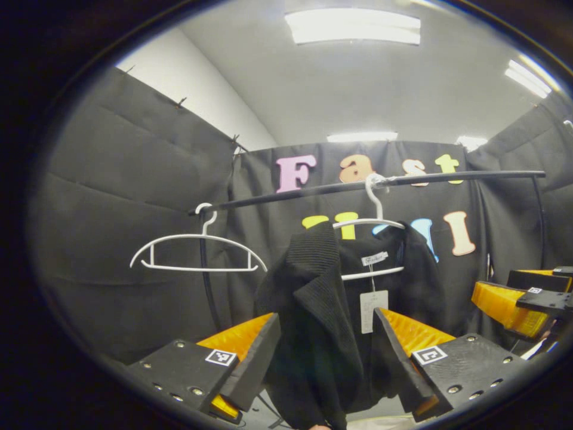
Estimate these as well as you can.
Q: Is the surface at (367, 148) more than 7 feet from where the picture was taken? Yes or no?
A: No
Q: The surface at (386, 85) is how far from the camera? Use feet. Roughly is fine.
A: About 5 feet
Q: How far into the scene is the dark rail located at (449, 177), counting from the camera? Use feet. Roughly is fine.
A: About 1 foot
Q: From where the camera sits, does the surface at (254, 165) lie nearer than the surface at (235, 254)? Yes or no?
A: No
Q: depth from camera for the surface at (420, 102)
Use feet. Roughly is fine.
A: About 5 feet
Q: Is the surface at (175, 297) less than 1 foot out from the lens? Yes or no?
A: No
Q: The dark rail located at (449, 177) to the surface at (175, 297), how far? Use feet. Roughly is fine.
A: About 4 feet
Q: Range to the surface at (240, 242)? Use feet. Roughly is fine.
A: About 4 feet
